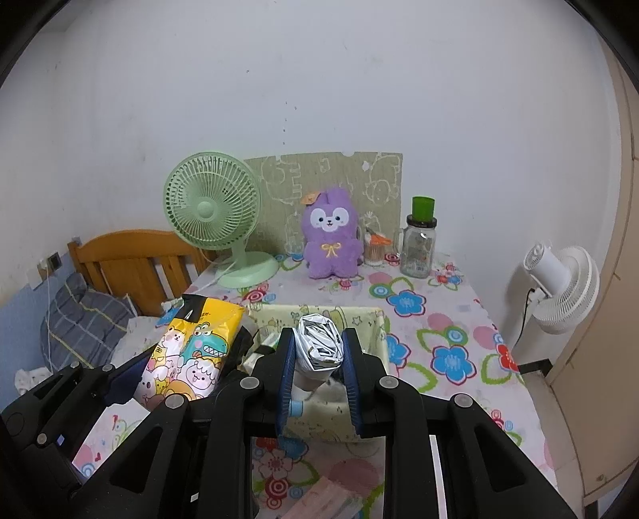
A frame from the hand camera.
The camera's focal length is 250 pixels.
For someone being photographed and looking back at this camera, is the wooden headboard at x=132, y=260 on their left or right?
right
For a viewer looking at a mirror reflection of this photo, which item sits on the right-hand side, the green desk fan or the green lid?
the green desk fan
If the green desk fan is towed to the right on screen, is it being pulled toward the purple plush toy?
yes
